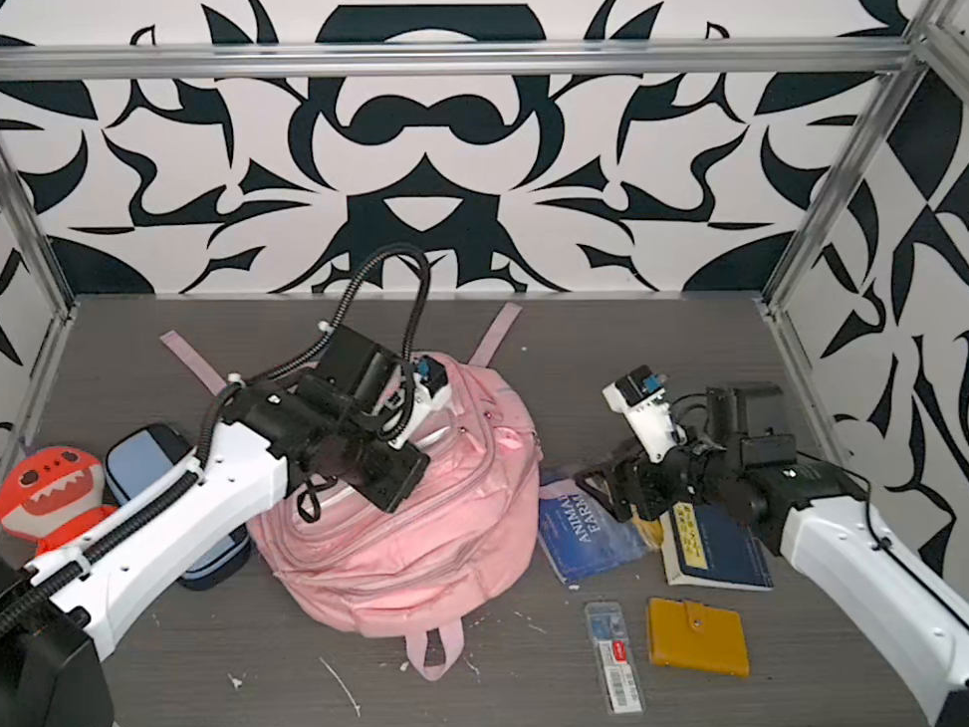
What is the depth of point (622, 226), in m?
1.194
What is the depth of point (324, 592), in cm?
80.2
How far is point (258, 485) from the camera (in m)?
0.544
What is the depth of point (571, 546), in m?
0.948
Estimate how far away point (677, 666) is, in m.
0.858
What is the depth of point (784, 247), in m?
1.217
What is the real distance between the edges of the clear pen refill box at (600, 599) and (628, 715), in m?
0.127
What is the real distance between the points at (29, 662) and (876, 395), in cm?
107.0
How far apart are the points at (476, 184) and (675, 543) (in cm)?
57.6
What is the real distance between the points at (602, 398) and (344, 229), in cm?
55.8
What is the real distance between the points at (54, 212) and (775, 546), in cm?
107.2
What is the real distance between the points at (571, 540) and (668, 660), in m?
0.176
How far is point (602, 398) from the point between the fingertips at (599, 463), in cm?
10.4
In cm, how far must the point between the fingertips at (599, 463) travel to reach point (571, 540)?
14.4
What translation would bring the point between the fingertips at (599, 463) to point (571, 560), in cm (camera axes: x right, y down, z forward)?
-1.3, 12.9, 7.7
